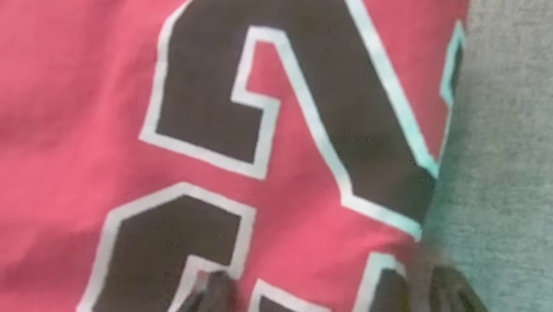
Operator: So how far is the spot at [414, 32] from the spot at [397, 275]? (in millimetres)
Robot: 42 millimetres.
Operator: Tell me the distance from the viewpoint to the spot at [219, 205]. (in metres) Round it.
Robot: 0.10 metres.
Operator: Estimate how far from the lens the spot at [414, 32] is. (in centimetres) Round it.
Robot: 9 centimetres.
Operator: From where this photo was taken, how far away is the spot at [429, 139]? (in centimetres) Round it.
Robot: 9 centimetres.
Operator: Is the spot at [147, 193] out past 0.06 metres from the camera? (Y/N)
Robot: Y.
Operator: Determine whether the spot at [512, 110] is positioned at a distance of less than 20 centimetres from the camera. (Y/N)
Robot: Y.
